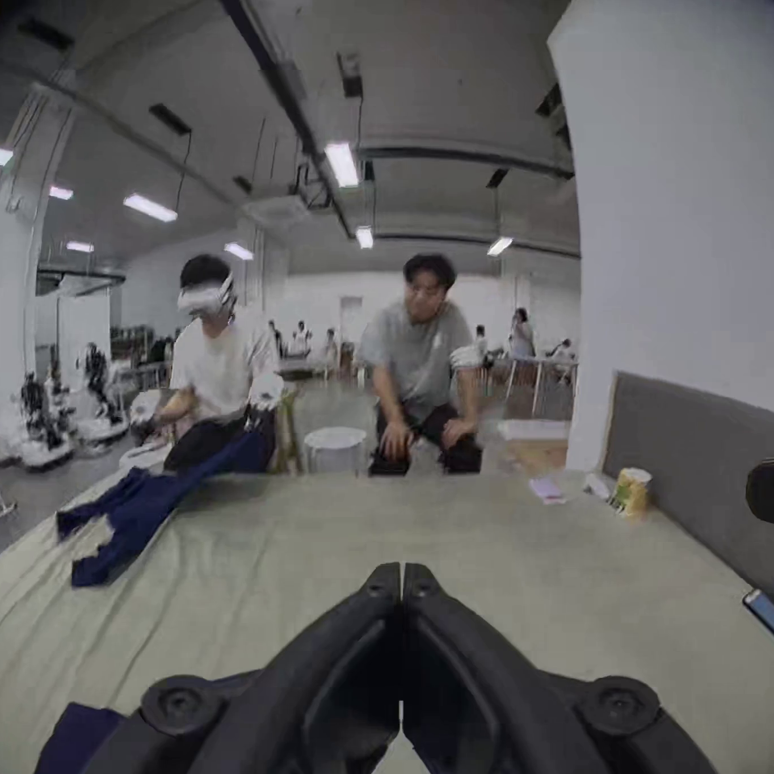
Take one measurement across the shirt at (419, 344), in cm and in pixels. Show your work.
True size ≈ 42.4 cm
Opposite edges: (388, 306), (450, 382)
Size in pixels = √((450 − 388)² + (382 − 306)²) = 98 px
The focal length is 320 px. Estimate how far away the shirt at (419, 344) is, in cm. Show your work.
Depth = focal length × true size / size in pixels = 320 × 42.4 / 98 = 138.4 cm
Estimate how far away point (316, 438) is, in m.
1.521
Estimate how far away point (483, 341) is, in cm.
662.4
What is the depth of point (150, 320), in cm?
684.5
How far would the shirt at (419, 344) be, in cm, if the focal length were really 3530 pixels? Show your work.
Depth = focal length × true size / size in pixels = 3530 × 42.4 / 98 = 1527.3 cm
